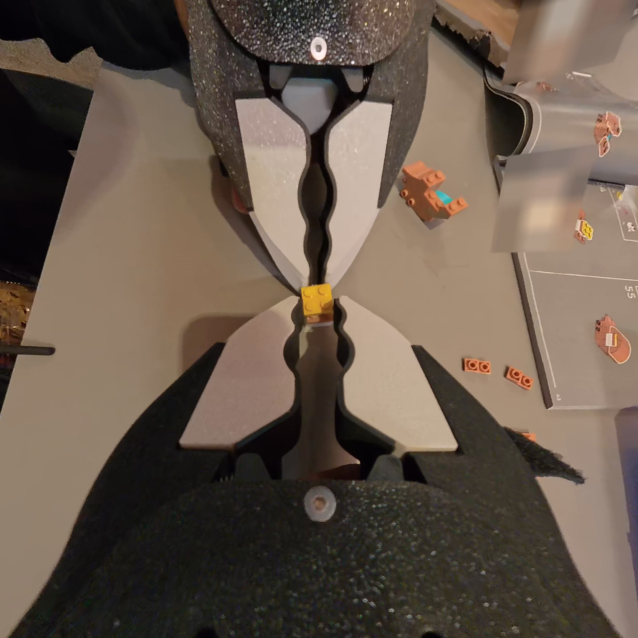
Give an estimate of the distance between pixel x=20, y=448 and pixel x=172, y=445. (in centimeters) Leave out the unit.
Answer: 12.1
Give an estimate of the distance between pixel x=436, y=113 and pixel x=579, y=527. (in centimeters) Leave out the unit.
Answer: 30.8
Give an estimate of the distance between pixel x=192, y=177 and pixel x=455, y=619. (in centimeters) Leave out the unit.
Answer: 21.6
